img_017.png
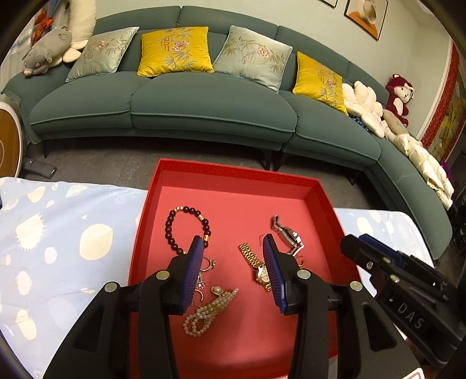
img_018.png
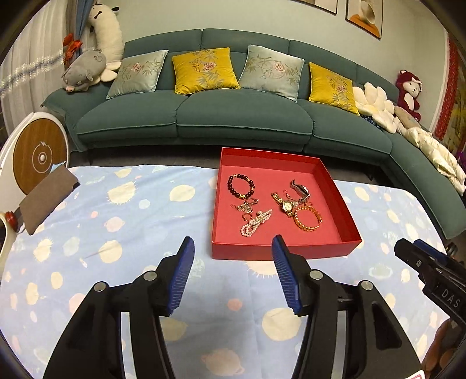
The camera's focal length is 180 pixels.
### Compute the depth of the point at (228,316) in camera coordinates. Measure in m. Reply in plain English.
Looking through the camera, the point at (228,316) is about 0.195 m away.

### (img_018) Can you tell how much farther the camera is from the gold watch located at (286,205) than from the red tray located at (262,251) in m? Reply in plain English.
Taking the red tray located at (262,251) as the reference, the gold watch located at (286,205) is farther away by 0.095 m.

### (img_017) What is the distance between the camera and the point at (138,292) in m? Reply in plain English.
Relative to the camera, the point at (138,292) sits at a depth of 0.068 m.

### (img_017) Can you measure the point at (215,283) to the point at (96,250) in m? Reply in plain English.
The real-world distance between the point at (215,283) and the point at (96,250) is approximately 0.145 m.

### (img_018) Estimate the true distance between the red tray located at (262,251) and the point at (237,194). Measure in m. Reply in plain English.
Between the red tray located at (262,251) and the point at (237,194), the distance is 0.142 m.

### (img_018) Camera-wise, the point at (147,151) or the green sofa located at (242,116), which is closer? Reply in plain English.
Looking at the point at (147,151) and the green sofa located at (242,116), what sits nearer the lens is the green sofa located at (242,116).

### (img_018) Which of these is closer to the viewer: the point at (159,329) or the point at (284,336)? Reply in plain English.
Out of the point at (159,329) and the point at (284,336), closest to the camera is the point at (159,329).

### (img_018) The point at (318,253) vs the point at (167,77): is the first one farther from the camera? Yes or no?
no

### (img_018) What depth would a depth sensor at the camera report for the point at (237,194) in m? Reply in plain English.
The distance from the camera to the point at (237,194) comes out to 0.350 m.

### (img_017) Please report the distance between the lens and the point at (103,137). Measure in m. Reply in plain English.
Measured from the camera, the point at (103,137) is 0.875 m away.

